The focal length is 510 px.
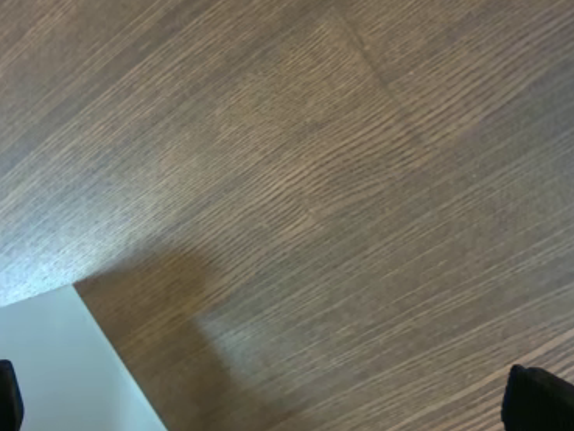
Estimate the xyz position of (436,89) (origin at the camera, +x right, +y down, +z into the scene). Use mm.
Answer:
(83, -70, 280)

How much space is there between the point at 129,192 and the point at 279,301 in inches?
4.62

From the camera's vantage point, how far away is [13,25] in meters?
0.329

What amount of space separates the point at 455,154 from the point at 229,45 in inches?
5.77

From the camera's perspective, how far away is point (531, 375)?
90 millimetres

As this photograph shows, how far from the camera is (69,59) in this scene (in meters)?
0.322

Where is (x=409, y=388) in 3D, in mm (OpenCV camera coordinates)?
(71, 100, 295)

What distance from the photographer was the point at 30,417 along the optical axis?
0.251m

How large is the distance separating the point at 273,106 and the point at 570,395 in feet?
0.799

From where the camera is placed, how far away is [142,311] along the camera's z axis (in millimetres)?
325

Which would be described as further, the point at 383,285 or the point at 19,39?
the point at 19,39

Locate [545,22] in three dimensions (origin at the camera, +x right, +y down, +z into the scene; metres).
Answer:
(0.137, -0.103, 0.267)

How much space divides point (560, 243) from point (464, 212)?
0.172 feet

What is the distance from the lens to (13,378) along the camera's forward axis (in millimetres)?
92

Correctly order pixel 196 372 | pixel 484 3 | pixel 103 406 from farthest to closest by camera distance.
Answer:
pixel 196 372, pixel 103 406, pixel 484 3

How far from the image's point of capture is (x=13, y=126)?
13.15 inches

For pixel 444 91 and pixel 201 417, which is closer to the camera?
pixel 444 91

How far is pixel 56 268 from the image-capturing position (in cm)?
33.5

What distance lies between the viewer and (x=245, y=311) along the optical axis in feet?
1.022

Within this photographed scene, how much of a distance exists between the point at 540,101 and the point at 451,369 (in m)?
0.155

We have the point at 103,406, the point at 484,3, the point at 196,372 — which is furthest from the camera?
the point at 196,372
